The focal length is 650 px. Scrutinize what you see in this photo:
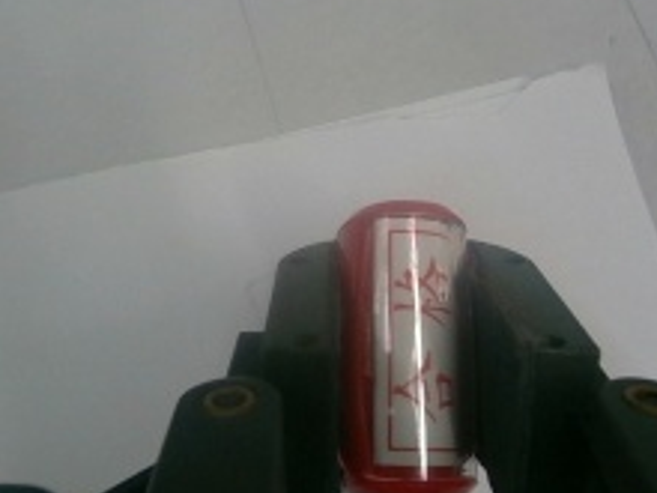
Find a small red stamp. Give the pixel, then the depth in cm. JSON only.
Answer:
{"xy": [404, 354], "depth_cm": 9.3}

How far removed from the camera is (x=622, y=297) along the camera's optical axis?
136mm

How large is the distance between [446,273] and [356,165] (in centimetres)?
5.1

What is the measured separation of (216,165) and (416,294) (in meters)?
0.066

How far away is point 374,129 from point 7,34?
90 mm

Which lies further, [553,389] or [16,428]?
[16,428]

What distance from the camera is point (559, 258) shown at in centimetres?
13.8

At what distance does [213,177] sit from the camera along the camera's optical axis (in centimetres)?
14.3

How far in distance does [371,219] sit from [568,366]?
4.2 cm

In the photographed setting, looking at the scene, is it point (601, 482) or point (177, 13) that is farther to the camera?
point (177, 13)

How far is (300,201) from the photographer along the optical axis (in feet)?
0.464

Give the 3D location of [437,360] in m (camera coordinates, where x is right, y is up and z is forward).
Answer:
(0.016, -0.017, 0.093)

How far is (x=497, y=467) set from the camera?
0.272 feet

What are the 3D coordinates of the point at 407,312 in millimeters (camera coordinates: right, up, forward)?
(12, -10, 96)

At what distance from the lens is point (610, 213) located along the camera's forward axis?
0.141 metres

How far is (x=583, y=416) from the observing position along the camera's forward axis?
73 millimetres

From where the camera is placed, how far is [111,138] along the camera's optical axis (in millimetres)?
147

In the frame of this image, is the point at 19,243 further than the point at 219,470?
Yes
